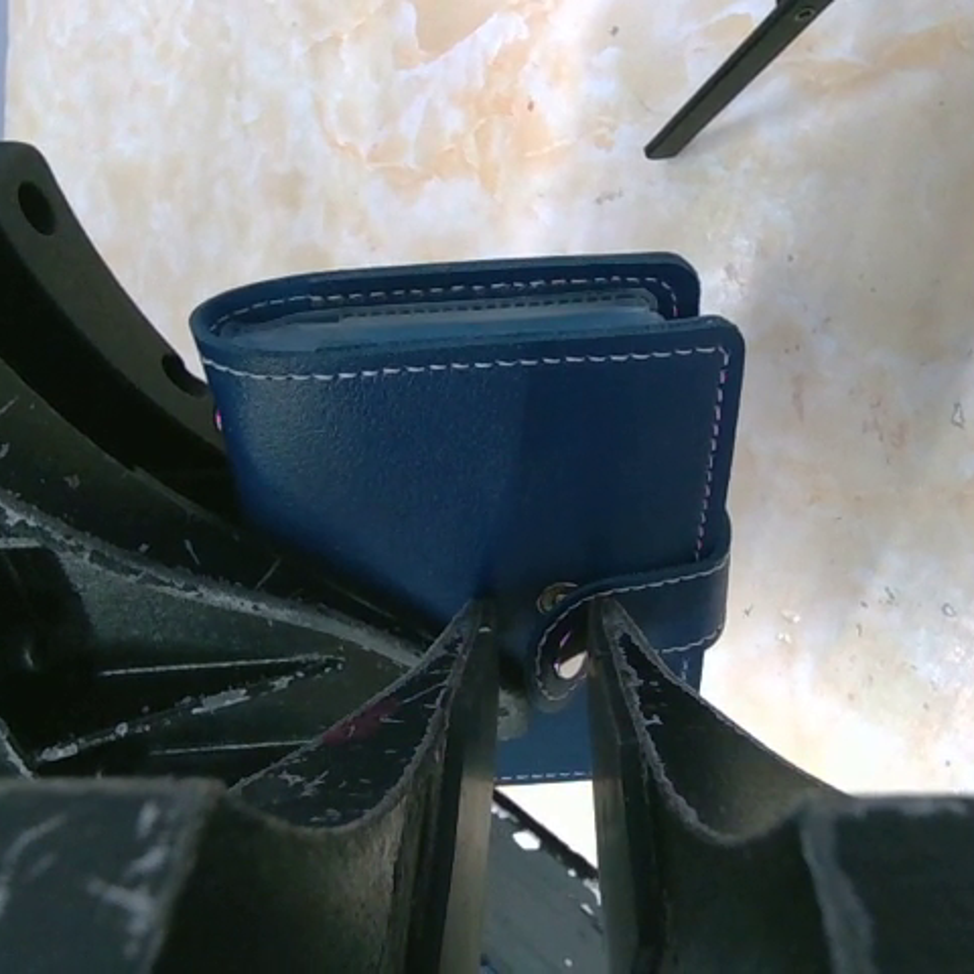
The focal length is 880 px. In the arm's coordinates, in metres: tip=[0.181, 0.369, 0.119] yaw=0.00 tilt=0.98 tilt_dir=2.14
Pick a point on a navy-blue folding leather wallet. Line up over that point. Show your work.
Navy-blue folding leather wallet: at (479, 410)
Going straight down, the gripper lands at: (795, 543)
Offset right in the image ≈ 0.011 m (measured parallel to the ground, though from here the point appears left of the landing spot)
Offset up in the image ≈ 0.034 m
Image right, in the arm's axes = (cos(yaw), sin(yaw)) = (cos(0.00), sin(0.00)) = (1.000, 0.000)
Image up, in the arm's axes = (-sin(yaw), cos(yaw)) = (0.000, 1.000)
Move = offset right · image right + offset up · image up = 0.011 · (1.000, 0.000) + 0.034 · (0.000, 1.000) = (0.011, 0.034) m
Target = tip + move = (0.181, 0.369) + (0.011, 0.034) = (0.192, 0.403) m
Length of the move = √(0.011² + 0.034²) = 0.036 m
Lined up before the move (within 0.02 m)? 0.036 ≥ 0.02, so no
